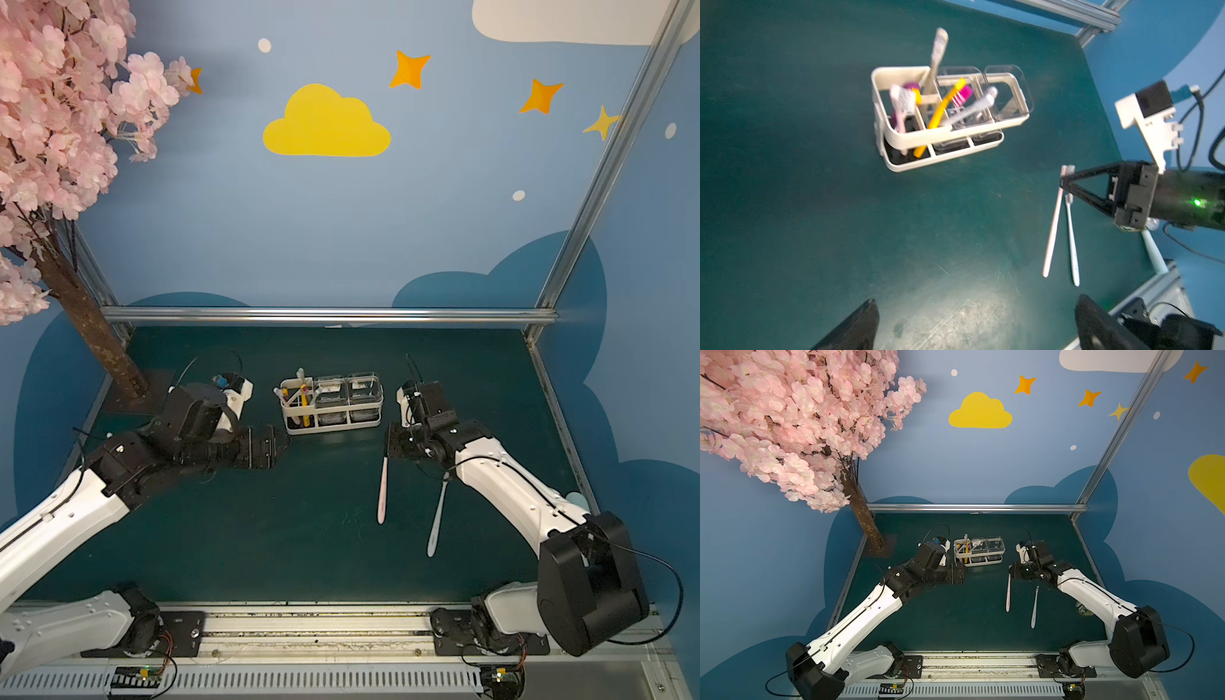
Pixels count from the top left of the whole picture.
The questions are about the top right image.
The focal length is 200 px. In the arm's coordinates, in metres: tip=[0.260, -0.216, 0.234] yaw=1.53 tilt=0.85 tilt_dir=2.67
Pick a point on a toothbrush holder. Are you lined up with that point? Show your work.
Toothbrush holder: at (908, 139)
Where the gripper would land if lowered vertically: (911, 268)
Offset right in the image ≈ -0.029 m
Offset up in the image ≈ 0.135 m
Image right, in the arm's axes = (cos(yaw), sin(yaw)) = (cos(1.53), sin(1.53)) = (0.041, 0.999)
Image up, in the arm's axes = (-sin(yaw), cos(yaw)) = (-0.999, 0.041)
Move = offset right * image right + offset up * image up = -0.029 * (0.041, 0.999) + 0.135 * (-0.999, 0.041) = (-0.136, -0.023) m
Target = tip + move = (0.260, -0.216) + (-0.136, -0.023) = (0.124, -0.239) m
Length of the move = sqrt((-0.136)^2 + (-0.023)^2) = 0.138 m
Lined up (within 0.02 m)? 0.138 >= 0.02, so no
